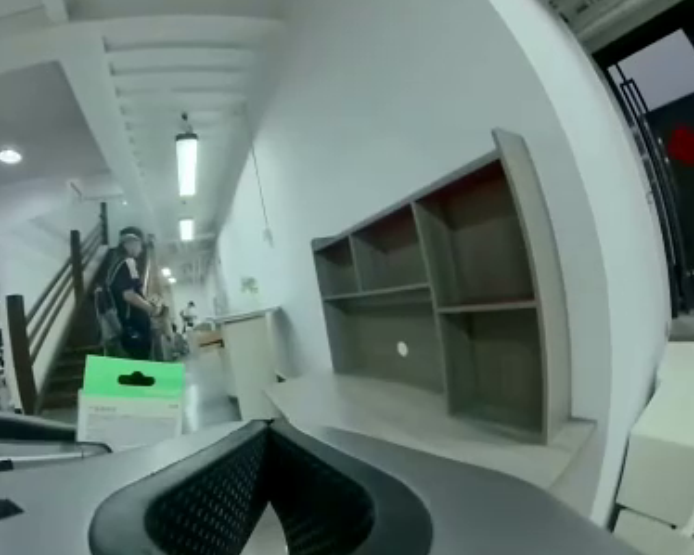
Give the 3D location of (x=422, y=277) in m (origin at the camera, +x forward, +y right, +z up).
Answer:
(0.856, 0.226, 0.000)

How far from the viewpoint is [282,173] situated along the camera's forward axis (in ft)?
5.120

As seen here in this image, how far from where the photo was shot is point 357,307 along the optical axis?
116.0 cm

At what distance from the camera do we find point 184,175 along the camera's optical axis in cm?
222.6

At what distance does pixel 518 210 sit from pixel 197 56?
83.43 inches

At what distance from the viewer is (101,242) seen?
125.59 inches

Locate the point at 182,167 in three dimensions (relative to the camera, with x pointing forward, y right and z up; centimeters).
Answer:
(210.6, -140.8, 99.5)

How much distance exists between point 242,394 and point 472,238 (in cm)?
144.7

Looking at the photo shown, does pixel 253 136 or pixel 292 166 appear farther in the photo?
pixel 253 136

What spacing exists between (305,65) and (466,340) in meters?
1.346

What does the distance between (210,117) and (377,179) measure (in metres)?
1.998

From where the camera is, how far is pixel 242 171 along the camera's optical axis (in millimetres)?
2275

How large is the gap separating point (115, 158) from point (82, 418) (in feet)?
9.066

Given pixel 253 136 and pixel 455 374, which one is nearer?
pixel 455 374

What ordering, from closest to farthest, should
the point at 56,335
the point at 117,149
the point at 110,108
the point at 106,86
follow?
the point at 106,86 < the point at 110,108 < the point at 117,149 < the point at 56,335

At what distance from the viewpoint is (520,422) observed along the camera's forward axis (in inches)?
21.85

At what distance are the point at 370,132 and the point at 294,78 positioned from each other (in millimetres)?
722

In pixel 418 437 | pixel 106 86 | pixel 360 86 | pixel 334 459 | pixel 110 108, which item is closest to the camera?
pixel 334 459

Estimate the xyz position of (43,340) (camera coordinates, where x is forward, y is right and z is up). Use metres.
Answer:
(1.855, -3.154, -0.680)

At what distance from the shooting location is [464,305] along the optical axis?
2.074 feet

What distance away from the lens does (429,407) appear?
28.52 inches

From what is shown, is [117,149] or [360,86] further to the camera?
[117,149]

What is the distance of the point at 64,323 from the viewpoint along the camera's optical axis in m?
2.331
